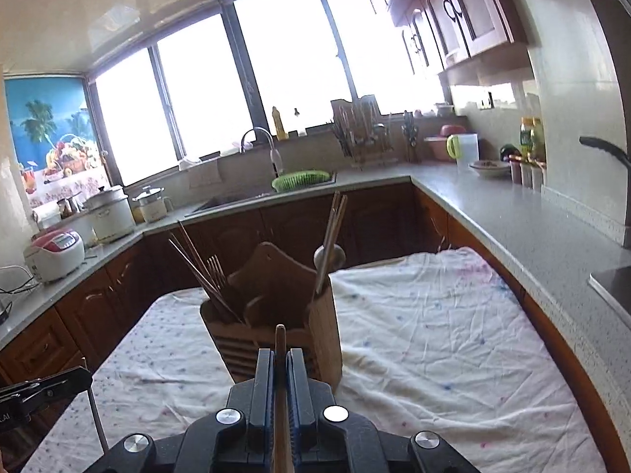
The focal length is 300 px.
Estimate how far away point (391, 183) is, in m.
1.134
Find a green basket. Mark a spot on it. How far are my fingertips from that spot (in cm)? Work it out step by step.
Where the fingertips would meet: at (278, 361), depth ≈ 12.9 cm
Green basket: at (309, 177), depth ≈ 130.9 cm
Forward = object depth - fingertip depth = 130.9 - 12.9 = 118.0 cm
Right of the fingertips ≈ 15.1 cm
Down from the fingertips ≈ -49.8 cm
Straight-line distance = sqrt(forward^2 + right^2 + down^2) = sqrt(118.0^2 + 15.1^2 + (-49.8)^2) = 129.0 cm
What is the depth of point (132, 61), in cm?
162.7
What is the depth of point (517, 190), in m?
0.650
